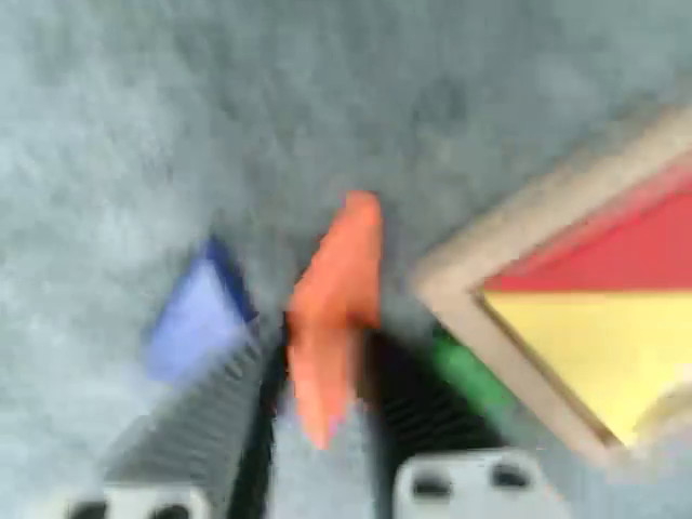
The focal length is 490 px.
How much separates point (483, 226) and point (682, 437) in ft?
0.463

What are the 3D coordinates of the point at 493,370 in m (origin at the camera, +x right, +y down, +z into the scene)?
(0.042, 0.030, 0.137)

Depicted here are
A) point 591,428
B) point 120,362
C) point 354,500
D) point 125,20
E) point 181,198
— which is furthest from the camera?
point 354,500

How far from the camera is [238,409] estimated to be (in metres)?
0.092

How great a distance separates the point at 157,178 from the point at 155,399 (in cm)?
7.6

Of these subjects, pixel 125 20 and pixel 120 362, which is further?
pixel 120 362

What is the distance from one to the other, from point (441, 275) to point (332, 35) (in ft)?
0.189

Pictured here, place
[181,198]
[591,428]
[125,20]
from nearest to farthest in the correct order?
[125,20]
[181,198]
[591,428]

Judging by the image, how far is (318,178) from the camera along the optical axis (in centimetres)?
10.6

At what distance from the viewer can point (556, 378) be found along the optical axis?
141 mm

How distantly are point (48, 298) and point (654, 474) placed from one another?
0.233 m

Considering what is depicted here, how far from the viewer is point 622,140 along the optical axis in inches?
4.19

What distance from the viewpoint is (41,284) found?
11.9 centimetres

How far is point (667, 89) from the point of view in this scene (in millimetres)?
100

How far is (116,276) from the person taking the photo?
119mm

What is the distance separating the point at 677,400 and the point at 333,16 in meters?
0.167

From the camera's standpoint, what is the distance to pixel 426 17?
0.287ft

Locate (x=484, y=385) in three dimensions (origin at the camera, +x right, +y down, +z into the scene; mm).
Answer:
(41, 36, 142)

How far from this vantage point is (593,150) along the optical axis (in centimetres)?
10.7

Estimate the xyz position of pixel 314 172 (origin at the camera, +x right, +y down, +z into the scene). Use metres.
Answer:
(-0.006, -0.019, 0.105)

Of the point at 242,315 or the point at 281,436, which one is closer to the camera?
the point at 242,315

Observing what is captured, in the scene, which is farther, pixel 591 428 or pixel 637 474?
pixel 637 474

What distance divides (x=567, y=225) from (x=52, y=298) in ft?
0.405
